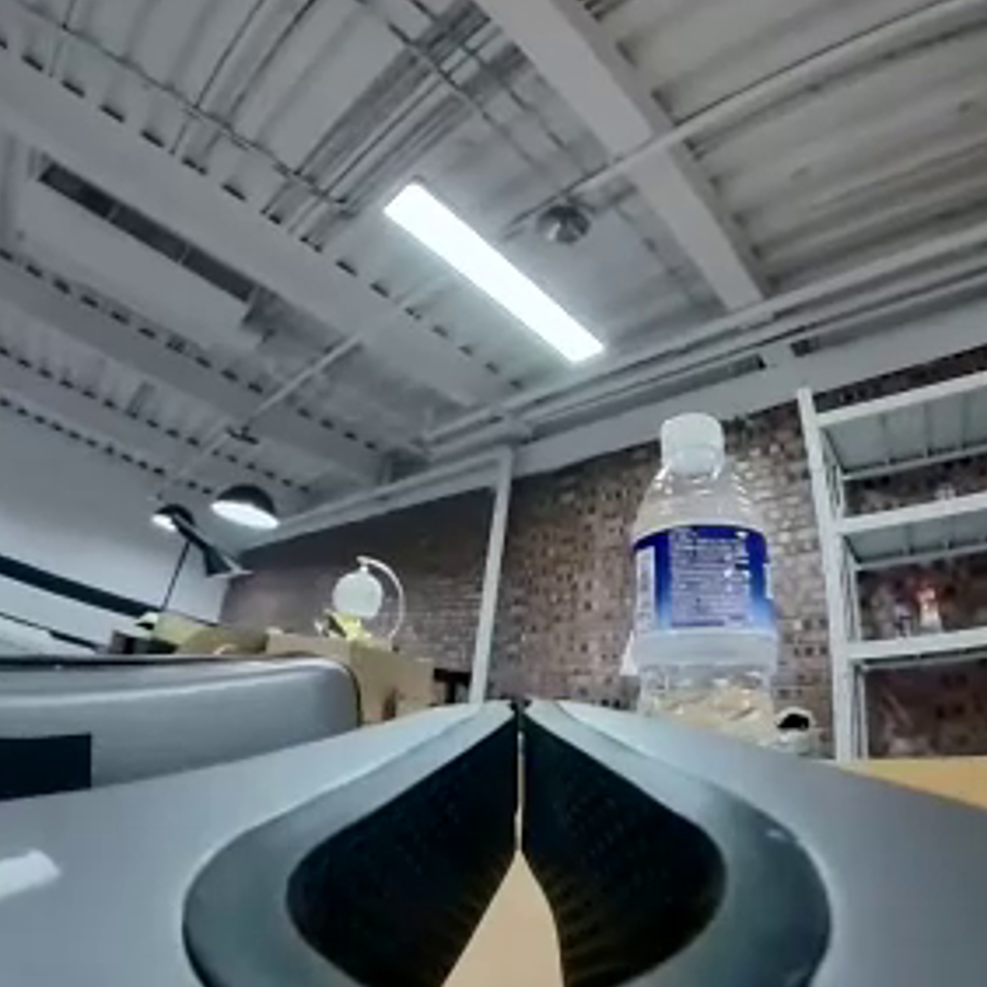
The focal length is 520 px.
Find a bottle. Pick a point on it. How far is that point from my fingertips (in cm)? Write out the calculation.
Where the fingertips would meet: pixel (481, 694), depth ~ 10.7 cm
Bottle: pixel (701, 649), depth ~ 19.4 cm
Ahead = object depth - fingertip depth = 19.4 - 10.7 = 8.7 cm
Right of the fingertips ~ 8.1 cm
Down from the fingertips ~ 2.7 cm
Total distance = sqrt(ahead**2 + right**2 + down**2) = sqrt(8.7**2 + 8.1**2 + 2.7**2) = 12.2 cm
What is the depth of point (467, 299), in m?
3.16
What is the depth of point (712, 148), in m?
2.07
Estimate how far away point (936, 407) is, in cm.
166.5
